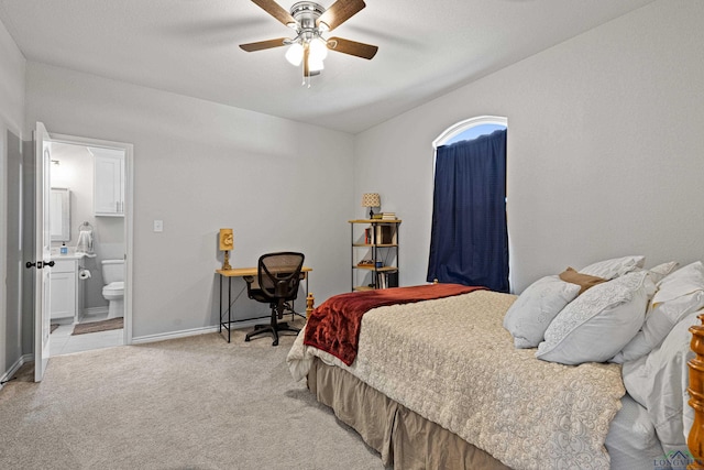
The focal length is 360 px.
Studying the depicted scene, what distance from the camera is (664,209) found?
7.28 ft

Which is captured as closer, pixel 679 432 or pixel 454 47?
pixel 679 432

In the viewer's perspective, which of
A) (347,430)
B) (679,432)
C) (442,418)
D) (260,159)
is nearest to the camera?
(679,432)

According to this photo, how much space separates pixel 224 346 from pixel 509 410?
300 cm

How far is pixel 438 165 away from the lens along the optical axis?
3.87 meters

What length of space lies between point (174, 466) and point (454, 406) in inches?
56.0

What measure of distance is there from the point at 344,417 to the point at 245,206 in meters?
2.92

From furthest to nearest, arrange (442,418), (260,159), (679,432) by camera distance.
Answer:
(260,159), (442,418), (679,432)

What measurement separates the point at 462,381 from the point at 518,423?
0.87 feet

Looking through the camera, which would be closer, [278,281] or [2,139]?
[2,139]

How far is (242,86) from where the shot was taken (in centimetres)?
360

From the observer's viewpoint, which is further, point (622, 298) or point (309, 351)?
point (309, 351)

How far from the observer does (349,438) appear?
204 centimetres

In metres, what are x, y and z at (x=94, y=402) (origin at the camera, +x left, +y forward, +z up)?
(1.76, 2.42, -1.14)

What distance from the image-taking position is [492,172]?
3.31m

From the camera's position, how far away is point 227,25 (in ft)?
8.39

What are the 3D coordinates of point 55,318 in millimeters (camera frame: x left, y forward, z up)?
(3725, 4465, -1051)

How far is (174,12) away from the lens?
2.40 m

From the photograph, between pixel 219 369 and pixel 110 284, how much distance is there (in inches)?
117

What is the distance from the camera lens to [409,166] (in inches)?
168

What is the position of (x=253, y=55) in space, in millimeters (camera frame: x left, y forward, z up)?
(829, 2990, 1509)

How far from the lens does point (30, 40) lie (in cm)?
279

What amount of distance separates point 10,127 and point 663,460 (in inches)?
167
